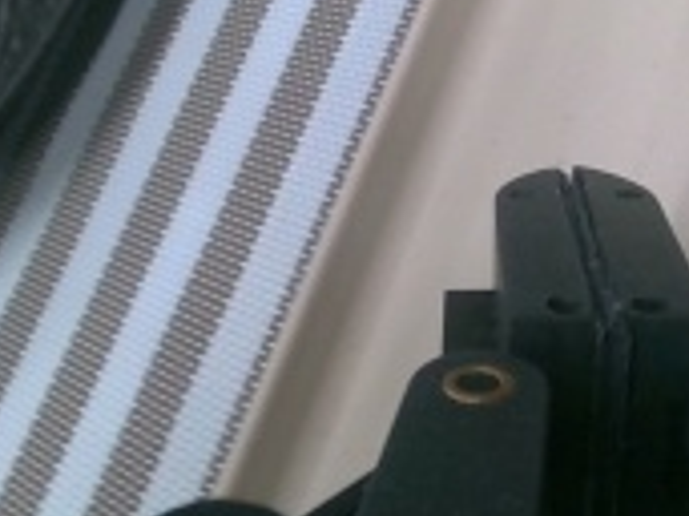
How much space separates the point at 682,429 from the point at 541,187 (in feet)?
0.112

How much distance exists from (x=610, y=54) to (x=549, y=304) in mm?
78

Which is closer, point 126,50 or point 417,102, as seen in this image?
point 417,102

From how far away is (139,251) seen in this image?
0.185 metres

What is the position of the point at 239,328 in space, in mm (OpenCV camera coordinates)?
(-18, 13, 167)

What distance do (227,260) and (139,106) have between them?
0.048 meters

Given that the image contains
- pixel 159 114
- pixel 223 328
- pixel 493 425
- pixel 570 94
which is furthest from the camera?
pixel 159 114

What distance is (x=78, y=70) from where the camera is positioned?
213 mm

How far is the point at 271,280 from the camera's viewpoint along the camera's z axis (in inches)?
6.53

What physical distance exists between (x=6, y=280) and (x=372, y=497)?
16.2 centimetres

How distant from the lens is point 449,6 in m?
0.149

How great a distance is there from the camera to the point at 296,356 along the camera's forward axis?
0.147 m

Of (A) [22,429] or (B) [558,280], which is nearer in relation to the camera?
(B) [558,280]

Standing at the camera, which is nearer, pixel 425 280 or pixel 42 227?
pixel 425 280

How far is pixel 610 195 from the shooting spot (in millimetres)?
93

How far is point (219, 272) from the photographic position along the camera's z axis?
17.3cm

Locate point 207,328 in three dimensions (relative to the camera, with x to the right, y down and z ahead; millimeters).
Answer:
(-25, 13, 171)

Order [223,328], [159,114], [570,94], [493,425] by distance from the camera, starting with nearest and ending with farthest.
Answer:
1. [493,425]
2. [570,94]
3. [223,328]
4. [159,114]

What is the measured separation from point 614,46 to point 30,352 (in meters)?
0.133

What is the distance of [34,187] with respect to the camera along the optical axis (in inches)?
8.19

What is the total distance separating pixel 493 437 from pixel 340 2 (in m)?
0.131

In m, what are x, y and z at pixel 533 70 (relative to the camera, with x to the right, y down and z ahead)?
(0.033, -0.033, 0.147)

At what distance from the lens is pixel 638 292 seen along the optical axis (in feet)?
0.249
